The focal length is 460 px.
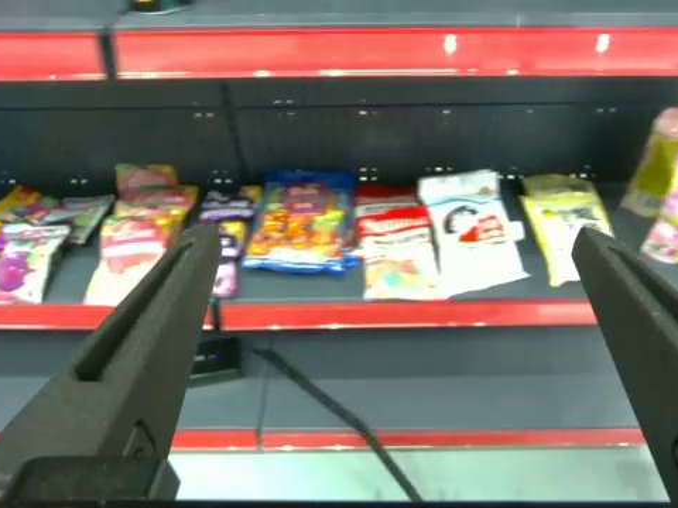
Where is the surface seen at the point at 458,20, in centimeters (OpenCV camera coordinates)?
(10.6, -20.7, 40.9)

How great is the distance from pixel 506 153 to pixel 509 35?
1.540ft

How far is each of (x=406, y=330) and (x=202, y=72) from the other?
0.83m

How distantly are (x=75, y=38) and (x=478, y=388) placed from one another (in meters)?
0.95

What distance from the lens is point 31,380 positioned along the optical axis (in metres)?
1.10

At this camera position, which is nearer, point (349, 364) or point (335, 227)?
point (335, 227)

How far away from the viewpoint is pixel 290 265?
2.401 feet

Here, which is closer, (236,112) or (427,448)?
(236,112)

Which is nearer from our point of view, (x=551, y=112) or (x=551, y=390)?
(x=551, y=112)

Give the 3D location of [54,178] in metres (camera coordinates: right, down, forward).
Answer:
(-0.546, -0.145, 0.922)

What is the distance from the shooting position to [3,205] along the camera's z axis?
0.88 metres

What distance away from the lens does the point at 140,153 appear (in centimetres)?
87.3

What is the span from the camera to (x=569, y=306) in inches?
27.80

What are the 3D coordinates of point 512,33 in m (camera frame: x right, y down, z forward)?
(0.154, -0.196, 0.408)

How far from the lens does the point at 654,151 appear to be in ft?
2.44

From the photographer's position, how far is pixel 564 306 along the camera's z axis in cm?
70.6

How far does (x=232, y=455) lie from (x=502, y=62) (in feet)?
3.11

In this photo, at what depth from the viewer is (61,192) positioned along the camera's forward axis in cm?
94.3

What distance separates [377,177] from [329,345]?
440 millimetres

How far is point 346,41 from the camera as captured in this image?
0.42 meters

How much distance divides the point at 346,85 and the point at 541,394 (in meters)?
0.78
